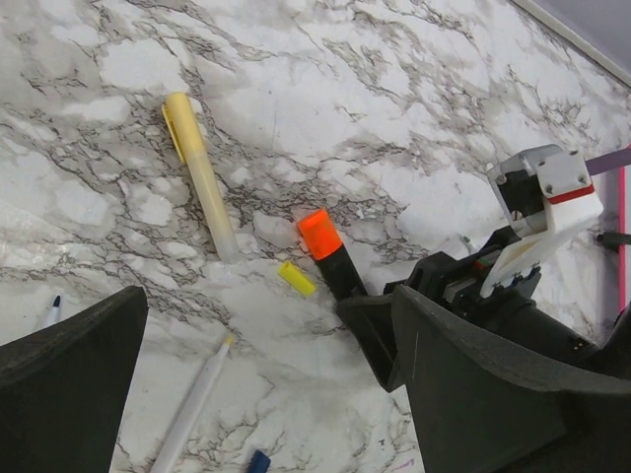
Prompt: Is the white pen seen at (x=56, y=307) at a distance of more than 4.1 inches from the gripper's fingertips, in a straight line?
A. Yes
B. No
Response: A

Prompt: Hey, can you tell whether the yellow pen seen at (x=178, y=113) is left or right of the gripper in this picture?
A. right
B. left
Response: B

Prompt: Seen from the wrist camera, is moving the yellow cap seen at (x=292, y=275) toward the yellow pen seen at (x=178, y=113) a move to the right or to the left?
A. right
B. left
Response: B

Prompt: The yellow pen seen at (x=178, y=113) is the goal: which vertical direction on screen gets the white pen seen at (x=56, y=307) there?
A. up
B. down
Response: A

